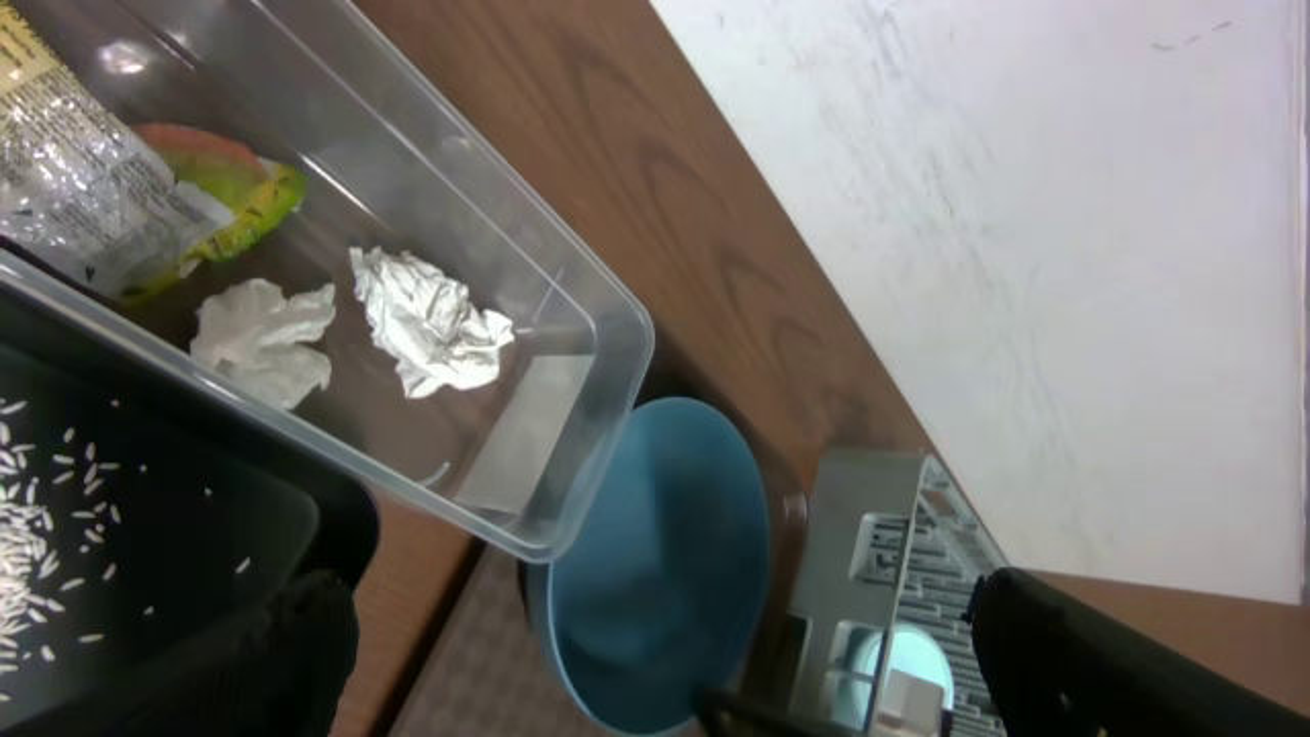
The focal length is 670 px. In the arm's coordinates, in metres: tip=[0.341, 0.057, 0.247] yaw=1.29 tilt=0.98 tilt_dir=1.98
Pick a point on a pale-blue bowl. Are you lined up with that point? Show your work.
Pale-blue bowl: at (647, 600)
Spot straight below the gripper: (172, 492)
Error right in the image ≈ 0.275 m
Error up in the image ≈ -0.089 m
Image right, in the arm's axes = (cos(yaw), sin(yaw)) = (cos(1.29), sin(1.29)) = (0.277, 0.961)
Image up, in the arm's axes = (-sin(yaw), cos(yaw)) = (-0.961, 0.277)
Move = error right × image right + error up × image up = 0.275 × (0.277, 0.961) + (-0.089) × (-0.961, 0.277) = (0.162, 0.240) m
Target = tip + move = (0.341, 0.057) + (0.162, 0.240) = (0.503, 0.297) m
Distance to move = √(0.162² + 0.240²) = 0.290 m
Lined up (within 0.02 m)? 0.290 ≥ 0.02, so no
